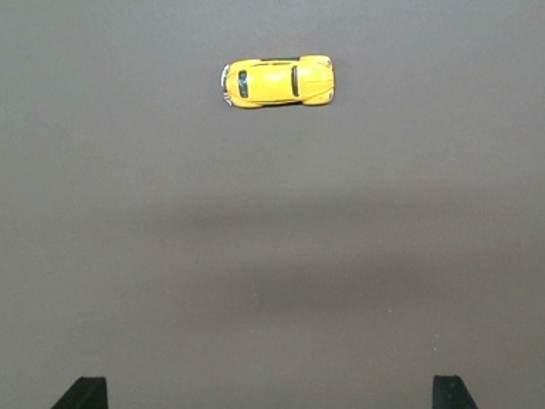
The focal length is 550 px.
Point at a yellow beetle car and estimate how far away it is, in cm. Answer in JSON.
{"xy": [253, 84], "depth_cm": 52.5}
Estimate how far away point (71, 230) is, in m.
0.581
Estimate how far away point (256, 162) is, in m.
0.568
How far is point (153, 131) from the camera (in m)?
0.562
